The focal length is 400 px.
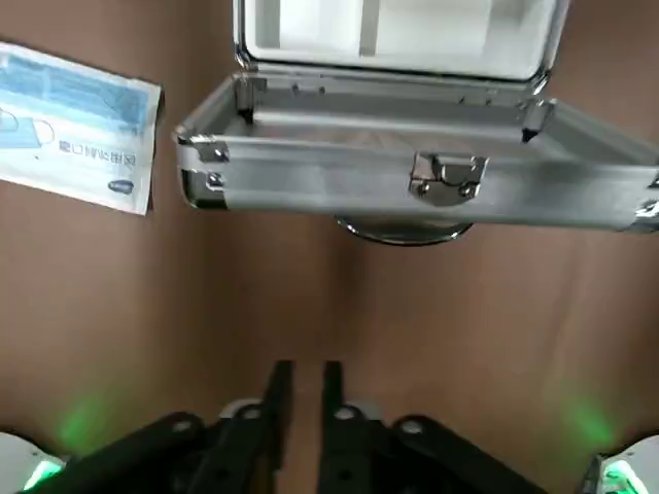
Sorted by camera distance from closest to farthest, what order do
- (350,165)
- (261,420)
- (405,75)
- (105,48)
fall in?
(261,420), (350,165), (405,75), (105,48)

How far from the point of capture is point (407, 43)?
1.097ft

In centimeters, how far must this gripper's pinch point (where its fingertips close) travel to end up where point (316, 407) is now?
47.1

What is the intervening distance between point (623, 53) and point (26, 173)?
2.139ft

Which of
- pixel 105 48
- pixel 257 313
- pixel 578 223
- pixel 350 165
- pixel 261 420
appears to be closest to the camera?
pixel 261 420

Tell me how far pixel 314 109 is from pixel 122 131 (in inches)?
9.28

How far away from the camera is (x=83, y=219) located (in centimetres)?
46.7

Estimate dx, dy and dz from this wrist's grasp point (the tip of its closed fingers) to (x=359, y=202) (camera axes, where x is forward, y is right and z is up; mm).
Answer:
(38, 22, 75)

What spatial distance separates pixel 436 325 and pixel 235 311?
10.61 inches

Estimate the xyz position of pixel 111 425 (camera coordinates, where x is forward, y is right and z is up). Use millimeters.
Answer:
(595, -330, -260)

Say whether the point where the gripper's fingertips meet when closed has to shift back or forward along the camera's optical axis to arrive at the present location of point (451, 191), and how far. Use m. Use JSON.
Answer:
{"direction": "forward", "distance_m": 0.037}

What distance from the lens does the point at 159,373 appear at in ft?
1.832

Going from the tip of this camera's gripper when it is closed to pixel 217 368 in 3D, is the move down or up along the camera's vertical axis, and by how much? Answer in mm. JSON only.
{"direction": "down", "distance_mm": 112}

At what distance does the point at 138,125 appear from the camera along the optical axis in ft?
1.380

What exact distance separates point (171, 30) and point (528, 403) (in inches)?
26.77

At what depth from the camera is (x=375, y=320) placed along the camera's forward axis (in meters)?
0.535

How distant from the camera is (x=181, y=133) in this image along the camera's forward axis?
0.584ft

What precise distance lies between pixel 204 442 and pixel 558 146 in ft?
0.980

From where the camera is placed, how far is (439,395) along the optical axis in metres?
0.591

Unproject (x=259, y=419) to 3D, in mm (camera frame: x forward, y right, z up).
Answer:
(110, -20, -46)

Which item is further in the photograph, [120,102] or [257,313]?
[257,313]

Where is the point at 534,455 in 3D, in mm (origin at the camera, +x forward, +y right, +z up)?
(651, 335, -334)

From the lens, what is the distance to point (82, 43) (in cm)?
39.6

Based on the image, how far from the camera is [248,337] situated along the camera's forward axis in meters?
0.539

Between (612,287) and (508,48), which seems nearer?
(508,48)

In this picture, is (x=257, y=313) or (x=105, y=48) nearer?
(x=105, y=48)

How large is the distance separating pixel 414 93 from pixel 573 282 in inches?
14.48
